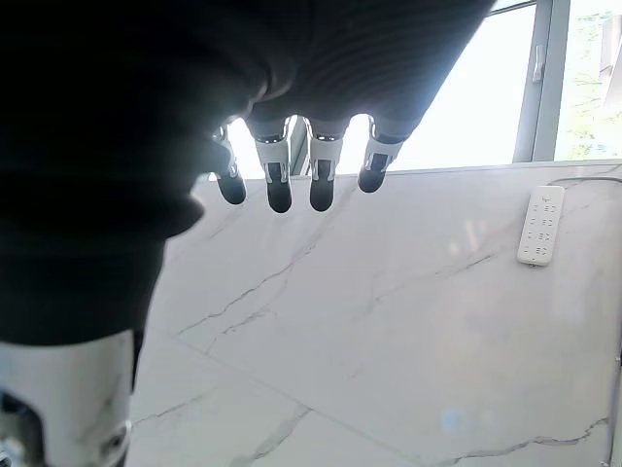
lens-to-point at (x=470, y=169) distance (mm):
935
lens-to-point at (x=388, y=191) distance (mm):
1054
lens-to-point at (x=101, y=343) distance (mm):
51
lens-to-point at (x=498, y=183) distance (mm):
881
lens-to-point at (x=558, y=448) distance (mm):
630
lens-to-point at (x=330, y=85) distance (mm):
67
camera range to the point at (x=568, y=410) (mm):
643
